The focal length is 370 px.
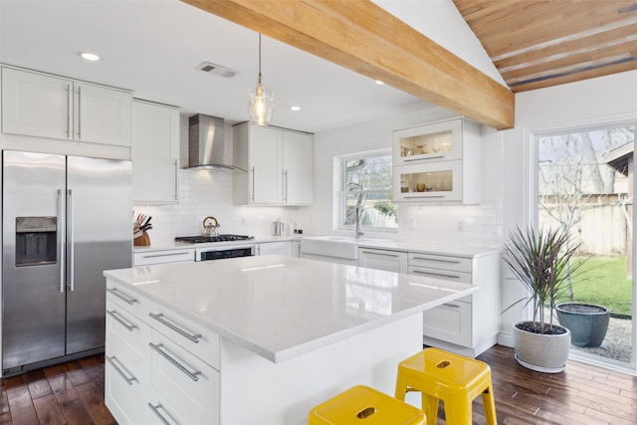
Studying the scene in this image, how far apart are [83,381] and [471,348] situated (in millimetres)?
3130

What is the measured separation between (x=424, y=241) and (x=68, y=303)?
11.4 feet

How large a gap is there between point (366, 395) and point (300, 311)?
41 cm

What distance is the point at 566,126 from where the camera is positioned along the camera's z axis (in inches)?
129

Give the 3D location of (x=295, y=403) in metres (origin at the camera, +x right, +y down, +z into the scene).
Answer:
(-0.09, 0.75, 1.46)

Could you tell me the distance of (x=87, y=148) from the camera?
329 cm

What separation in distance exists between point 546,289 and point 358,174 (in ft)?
8.87

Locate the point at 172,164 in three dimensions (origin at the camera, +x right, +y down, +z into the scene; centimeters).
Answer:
(-159, -52, 407)

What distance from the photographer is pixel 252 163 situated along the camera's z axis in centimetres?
478

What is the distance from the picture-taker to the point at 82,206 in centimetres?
317

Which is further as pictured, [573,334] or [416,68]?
[573,334]

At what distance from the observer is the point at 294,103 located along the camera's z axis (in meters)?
3.96

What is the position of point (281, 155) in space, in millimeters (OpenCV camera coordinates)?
(-508, -773, 5098)

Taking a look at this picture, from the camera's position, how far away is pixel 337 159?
17.3 feet

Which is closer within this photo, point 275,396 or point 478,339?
point 275,396

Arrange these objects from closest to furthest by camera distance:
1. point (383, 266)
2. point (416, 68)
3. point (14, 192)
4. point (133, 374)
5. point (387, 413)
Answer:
point (387, 413)
point (133, 374)
point (416, 68)
point (14, 192)
point (383, 266)

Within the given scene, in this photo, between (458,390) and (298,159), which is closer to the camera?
(458,390)

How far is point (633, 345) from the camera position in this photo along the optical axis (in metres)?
3.01

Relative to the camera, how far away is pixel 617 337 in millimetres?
3156

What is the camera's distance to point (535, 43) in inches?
113

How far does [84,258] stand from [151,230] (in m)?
1.13

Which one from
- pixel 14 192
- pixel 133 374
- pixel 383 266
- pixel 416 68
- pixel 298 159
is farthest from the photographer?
pixel 298 159

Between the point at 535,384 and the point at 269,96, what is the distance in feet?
9.20
